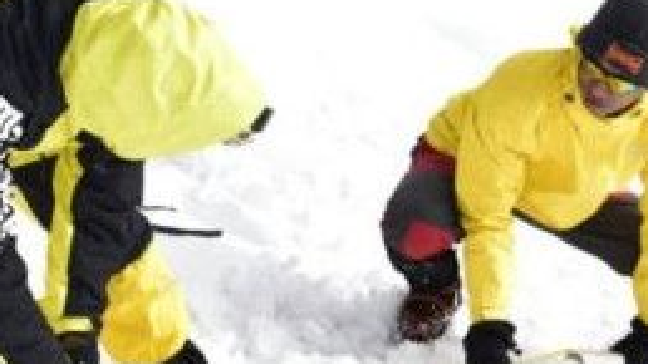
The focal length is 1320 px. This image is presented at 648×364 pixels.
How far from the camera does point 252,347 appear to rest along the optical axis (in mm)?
4120

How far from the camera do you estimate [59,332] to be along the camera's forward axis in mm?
3222

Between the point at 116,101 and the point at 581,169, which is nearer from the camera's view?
the point at 116,101

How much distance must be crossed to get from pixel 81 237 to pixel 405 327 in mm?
1415

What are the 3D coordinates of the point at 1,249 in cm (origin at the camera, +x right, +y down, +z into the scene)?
(-69, 14, 281)

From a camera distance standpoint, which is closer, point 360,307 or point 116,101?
point 116,101

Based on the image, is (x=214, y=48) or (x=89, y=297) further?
(x=89, y=297)

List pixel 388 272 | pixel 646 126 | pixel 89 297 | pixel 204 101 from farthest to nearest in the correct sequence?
pixel 388 272 > pixel 646 126 > pixel 89 297 > pixel 204 101

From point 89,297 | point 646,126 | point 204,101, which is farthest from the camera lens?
point 646,126

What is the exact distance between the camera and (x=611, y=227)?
4.35 meters

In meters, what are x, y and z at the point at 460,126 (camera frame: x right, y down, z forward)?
(0.44, -0.18, 4.24)

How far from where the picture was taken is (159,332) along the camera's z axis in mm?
3534

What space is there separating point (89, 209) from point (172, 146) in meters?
0.51

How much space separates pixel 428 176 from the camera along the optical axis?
4.21 meters

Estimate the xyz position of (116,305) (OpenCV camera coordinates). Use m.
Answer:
(-0.55, 0.33, 3.51)

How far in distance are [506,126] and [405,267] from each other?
0.65 m

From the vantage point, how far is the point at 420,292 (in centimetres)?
430

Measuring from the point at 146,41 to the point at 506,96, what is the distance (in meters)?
1.64

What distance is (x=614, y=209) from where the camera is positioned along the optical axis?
435 cm

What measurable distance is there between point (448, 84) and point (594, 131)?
3.29 m

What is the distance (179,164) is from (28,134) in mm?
2690

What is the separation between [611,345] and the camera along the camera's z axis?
4.36m

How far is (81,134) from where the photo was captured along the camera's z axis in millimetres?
3084
